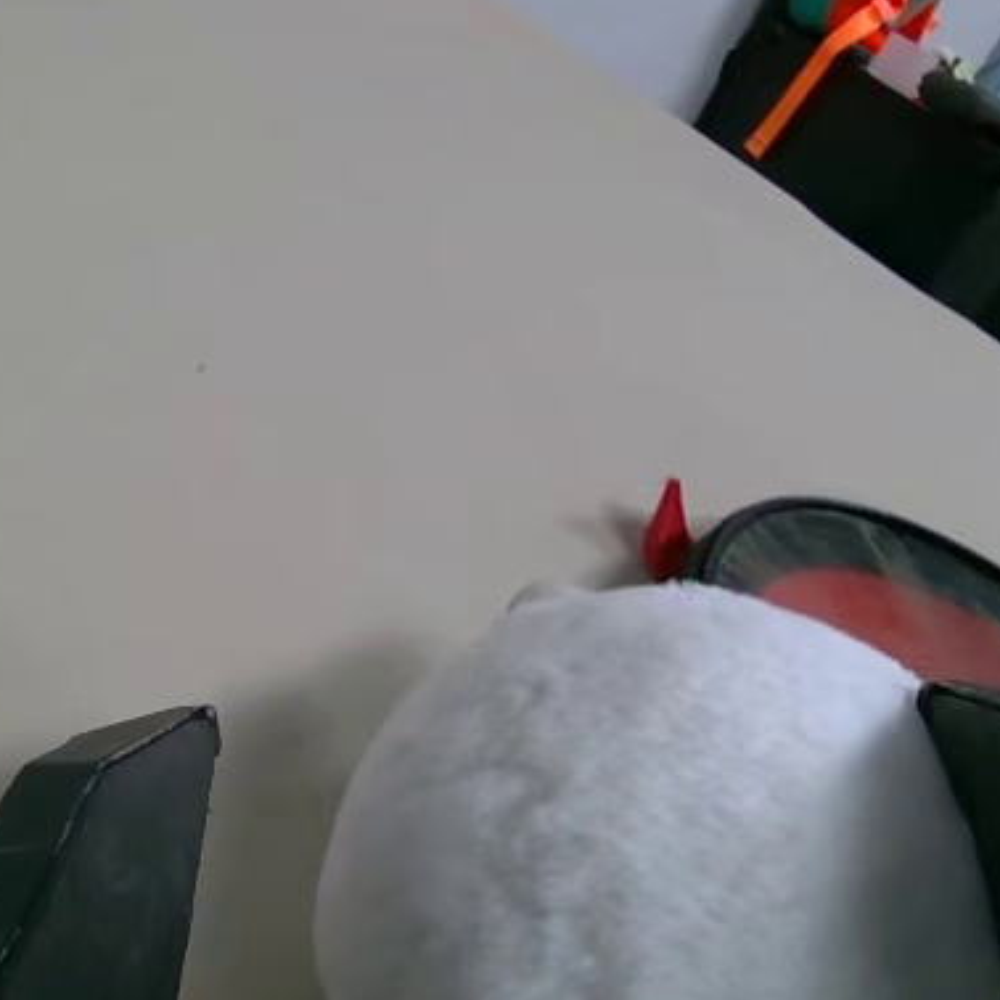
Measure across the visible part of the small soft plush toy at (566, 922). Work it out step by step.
Actual span ≈ 5.9 cm
Opposite edges: (319, 948), (979, 880)
Apparent span = √((979 - 319)² + (948 - 880)²) = 663 px
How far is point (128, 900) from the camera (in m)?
0.077
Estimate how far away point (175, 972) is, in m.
0.085
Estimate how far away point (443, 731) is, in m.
0.100
